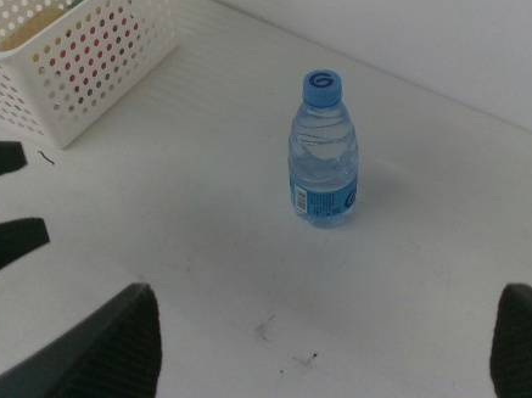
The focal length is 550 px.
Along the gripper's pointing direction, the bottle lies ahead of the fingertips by thirty-four centimetres.
